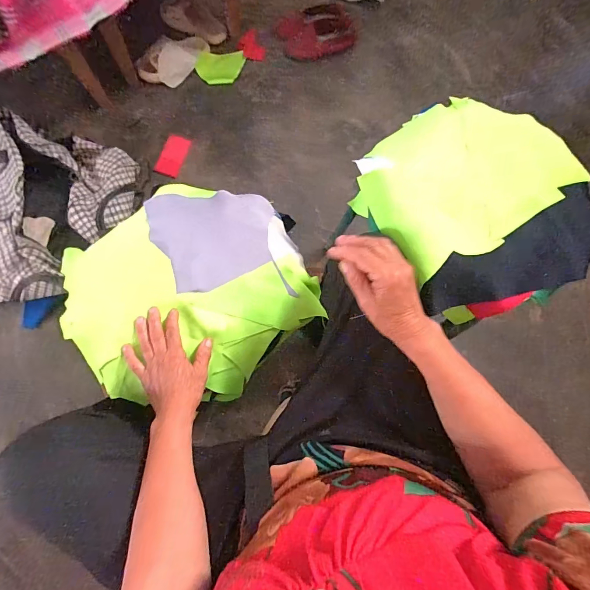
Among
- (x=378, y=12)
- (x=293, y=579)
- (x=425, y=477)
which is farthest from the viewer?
(x=378, y=12)

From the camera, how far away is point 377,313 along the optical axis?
40.2 cm

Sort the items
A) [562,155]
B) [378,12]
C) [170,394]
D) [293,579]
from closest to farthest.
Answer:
1. [293,579]
2. [170,394]
3. [562,155]
4. [378,12]

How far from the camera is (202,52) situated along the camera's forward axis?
3.536ft

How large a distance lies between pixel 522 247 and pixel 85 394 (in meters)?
0.890

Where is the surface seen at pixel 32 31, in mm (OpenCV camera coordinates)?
(-547, -549, 735)

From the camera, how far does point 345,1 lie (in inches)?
46.69

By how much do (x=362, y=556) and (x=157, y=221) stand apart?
20.75 inches

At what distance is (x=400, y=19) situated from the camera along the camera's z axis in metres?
1.240

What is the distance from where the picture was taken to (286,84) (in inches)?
42.82

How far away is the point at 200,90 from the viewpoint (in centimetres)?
106.6

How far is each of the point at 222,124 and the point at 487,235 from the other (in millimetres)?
859

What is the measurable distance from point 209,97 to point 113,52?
0.268m

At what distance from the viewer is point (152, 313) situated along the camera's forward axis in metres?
0.531

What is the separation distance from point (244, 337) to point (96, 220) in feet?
1.806

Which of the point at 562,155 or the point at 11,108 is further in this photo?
the point at 11,108

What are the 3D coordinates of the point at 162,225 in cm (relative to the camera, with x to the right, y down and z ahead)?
(-21.9, -11.5, 58.3)

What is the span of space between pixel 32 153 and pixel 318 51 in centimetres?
87.4

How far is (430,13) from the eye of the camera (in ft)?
4.249

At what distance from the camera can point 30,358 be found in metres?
0.848

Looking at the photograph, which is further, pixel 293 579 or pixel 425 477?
pixel 425 477

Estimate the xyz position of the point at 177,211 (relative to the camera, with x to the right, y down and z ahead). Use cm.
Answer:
(-20.1, -14.3, 60.2)

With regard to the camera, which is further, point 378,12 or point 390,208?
point 378,12
